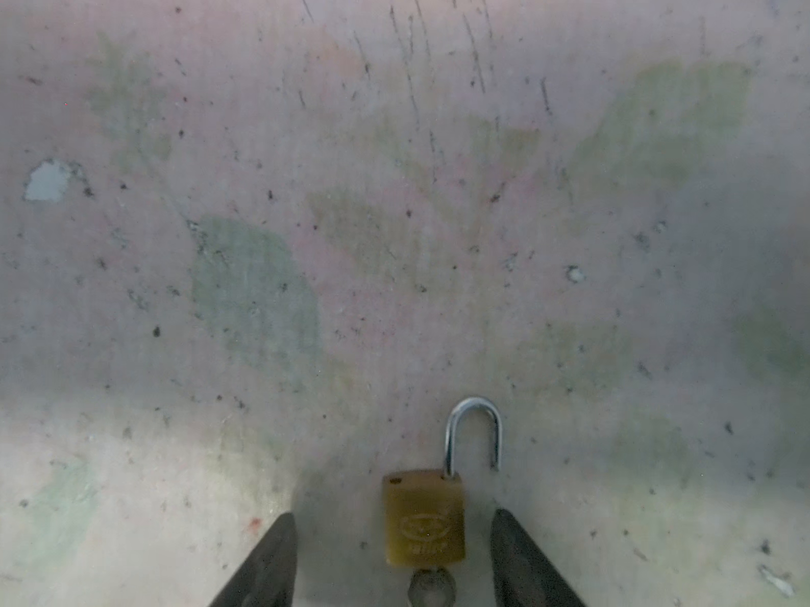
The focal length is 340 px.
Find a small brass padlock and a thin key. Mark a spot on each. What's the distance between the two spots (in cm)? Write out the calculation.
Small brass padlock: at (422, 495), depth ~ 8.9 cm
Thin key: at (433, 582), depth ~ 9.3 cm
Gap in the image plane ~ 2.4 cm
Depth gap = 9.3 - 8.9 = 0.4 cm
Distance = sqrt(gap in the image plane**2 + depth gap**2) = sqrt(2.4**2 + 0.4**2) = 2.4 cm
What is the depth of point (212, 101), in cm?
9.3
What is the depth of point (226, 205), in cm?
9.4
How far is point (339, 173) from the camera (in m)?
0.093
